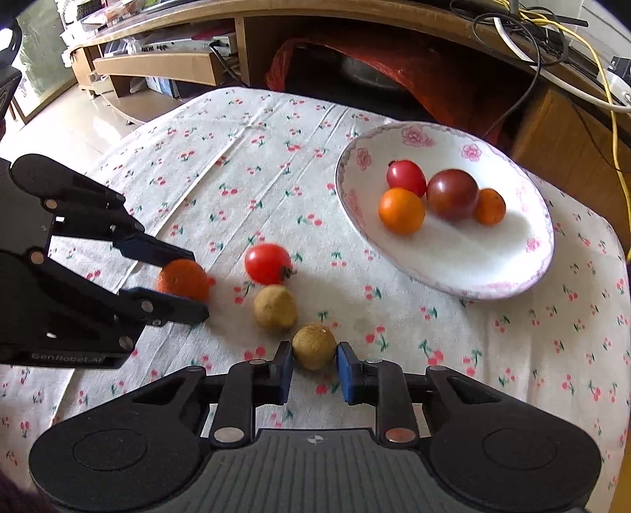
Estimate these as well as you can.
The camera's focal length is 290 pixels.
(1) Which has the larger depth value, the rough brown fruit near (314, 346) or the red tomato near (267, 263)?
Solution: The red tomato
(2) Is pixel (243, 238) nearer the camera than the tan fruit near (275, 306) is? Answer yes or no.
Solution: No
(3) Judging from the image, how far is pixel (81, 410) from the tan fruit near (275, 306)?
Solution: 17 cm
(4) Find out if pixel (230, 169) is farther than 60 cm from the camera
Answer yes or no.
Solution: No
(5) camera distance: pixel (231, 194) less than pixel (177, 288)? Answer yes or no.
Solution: No
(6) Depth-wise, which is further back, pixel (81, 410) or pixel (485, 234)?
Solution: Pixel (485, 234)
